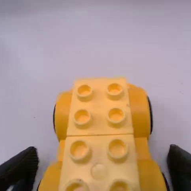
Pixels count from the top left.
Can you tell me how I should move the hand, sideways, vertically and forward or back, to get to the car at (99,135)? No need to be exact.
left 1mm / up 25mm / back 12mm

